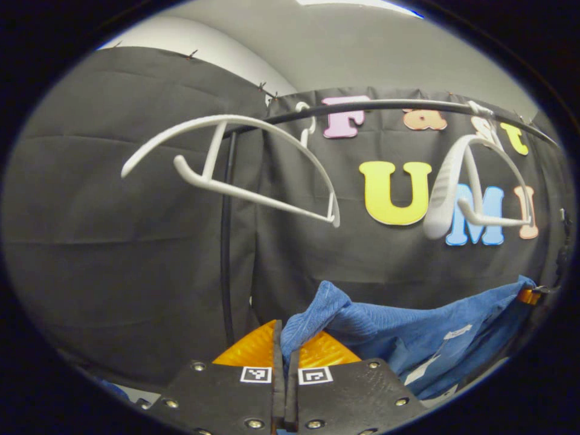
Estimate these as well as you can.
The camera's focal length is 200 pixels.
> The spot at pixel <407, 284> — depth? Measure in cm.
64.6 centimetres or so.
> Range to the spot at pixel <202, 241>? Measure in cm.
It's 72.6 centimetres away.
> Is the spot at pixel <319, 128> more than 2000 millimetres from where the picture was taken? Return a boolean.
False
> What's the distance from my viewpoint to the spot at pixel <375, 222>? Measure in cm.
Approximately 75.8 centimetres.
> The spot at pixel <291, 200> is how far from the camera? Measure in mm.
Roughly 891 millimetres.
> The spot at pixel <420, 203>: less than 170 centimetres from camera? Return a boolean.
True
